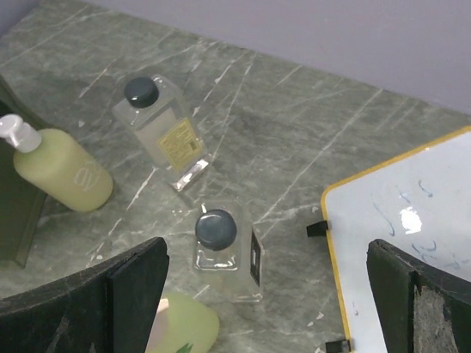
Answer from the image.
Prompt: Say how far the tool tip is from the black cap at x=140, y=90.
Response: It's 30.1cm.

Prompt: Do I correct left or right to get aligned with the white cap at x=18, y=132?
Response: That's left.

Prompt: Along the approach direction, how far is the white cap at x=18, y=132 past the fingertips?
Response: That'd be 22.0cm.

